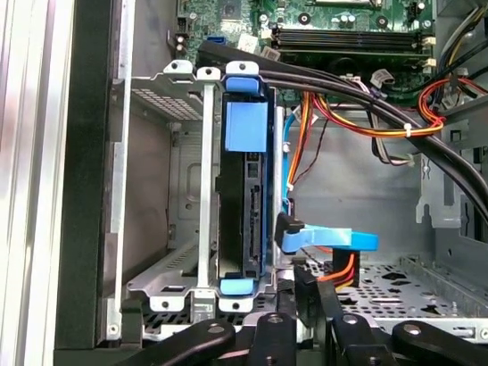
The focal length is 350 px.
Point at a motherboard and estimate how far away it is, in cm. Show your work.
Location: (334, 4)
Endpoints: (177, 9), (432, 9)
Size in the image = 432 − 177 = 255 px
Real size ≈ 24.4 cm
Distance from the camera = focal length × real size / size in the image = 350 × 24.4 / 255 = 33.5 cm
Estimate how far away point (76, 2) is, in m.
0.171
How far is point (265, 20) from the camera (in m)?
0.332
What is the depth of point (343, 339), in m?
0.096
